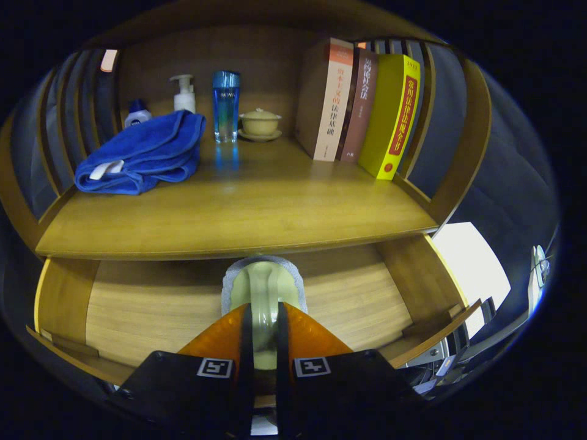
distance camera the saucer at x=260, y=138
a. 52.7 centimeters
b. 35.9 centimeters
b. 35.9 centimeters
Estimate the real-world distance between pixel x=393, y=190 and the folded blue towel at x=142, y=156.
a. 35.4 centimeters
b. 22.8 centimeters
a. 35.4 centimeters
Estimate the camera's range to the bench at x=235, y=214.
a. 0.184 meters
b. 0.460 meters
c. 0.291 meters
a. 0.184 meters
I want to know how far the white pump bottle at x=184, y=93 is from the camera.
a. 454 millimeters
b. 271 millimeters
b. 271 millimeters
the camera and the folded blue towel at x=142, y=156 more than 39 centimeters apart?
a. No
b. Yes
a. No
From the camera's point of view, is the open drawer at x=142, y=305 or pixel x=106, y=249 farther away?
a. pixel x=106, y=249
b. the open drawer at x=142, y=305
b. the open drawer at x=142, y=305
